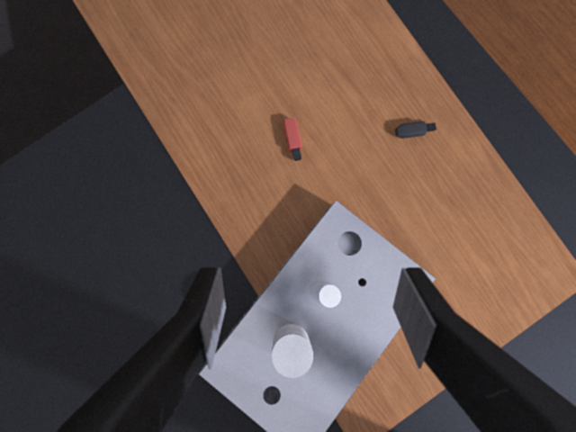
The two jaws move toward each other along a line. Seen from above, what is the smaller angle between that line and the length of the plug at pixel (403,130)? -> 8 deg.
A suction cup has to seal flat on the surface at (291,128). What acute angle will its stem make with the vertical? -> 1 deg.
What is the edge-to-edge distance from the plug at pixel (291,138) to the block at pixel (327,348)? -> 6 centimetres.
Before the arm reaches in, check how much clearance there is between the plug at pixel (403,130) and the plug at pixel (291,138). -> 11 centimetres.
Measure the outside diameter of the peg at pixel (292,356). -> 3 centimetres.
